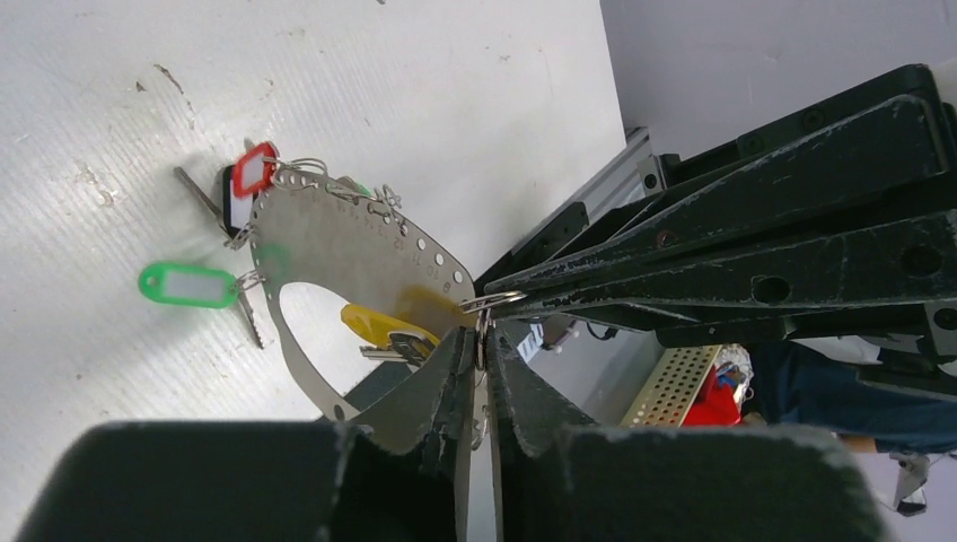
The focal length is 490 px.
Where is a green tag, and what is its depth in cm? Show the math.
Pixel: (174, 282)
Endpoints: (186, 305), (191, 265)
Apparent span = sqrt((191 - 186)^2 + (305 - 265)^2) = 40 px
Real span: about 2.2 cm
Depth = focal length * real span / apparent span = 490 * 2.2 / 40 = 26.9 cm
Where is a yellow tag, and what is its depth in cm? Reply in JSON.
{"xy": [370, 324], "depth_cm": 18.8}
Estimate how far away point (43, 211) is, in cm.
23.0
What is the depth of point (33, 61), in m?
0.224
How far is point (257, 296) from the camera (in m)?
0.311
